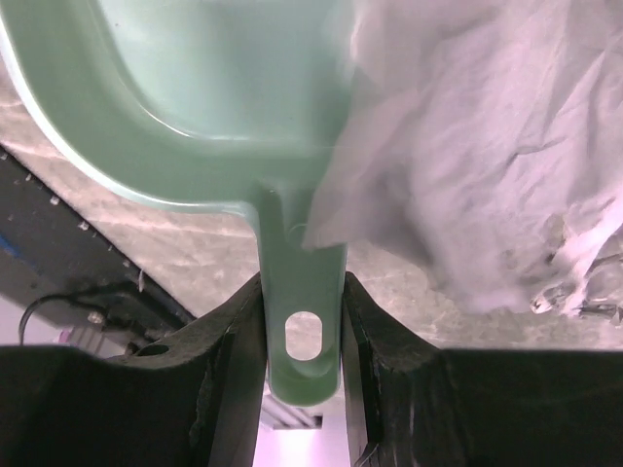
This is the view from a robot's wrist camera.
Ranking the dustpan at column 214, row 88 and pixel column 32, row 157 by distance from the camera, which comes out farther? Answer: pixel column 32, row 157
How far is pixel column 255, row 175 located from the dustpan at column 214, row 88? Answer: around 3.0 cm
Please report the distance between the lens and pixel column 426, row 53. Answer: around 11.2 cm
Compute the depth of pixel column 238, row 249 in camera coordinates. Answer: around 22.3 cm
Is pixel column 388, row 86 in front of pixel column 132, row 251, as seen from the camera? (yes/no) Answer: yes
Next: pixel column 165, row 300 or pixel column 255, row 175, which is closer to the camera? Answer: pixel column 255, row 175
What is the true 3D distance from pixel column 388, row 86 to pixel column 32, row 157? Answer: around 16.6 cm
